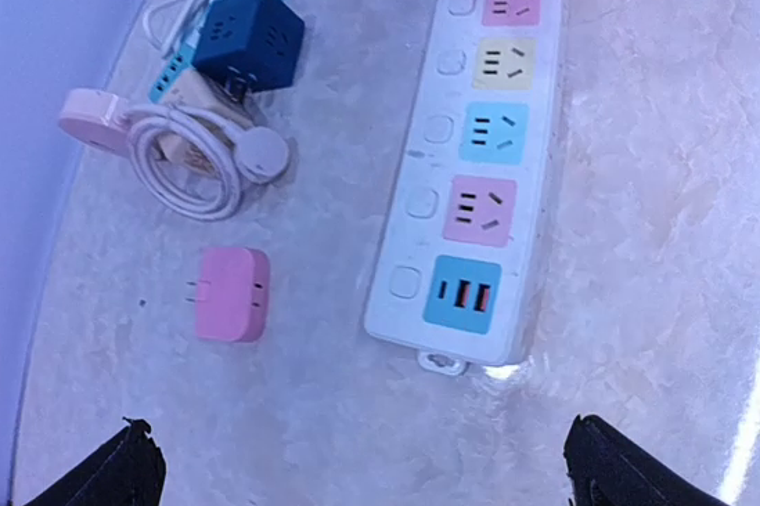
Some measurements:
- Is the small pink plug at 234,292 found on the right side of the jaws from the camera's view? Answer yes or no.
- no
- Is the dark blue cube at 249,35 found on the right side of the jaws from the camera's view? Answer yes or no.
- no
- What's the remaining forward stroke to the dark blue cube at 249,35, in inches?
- Close to 11 inches.
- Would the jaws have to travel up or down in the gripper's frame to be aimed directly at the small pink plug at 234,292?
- Move the gripper down.
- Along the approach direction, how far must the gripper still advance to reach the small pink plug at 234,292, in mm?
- Estimated 200 millimetres.
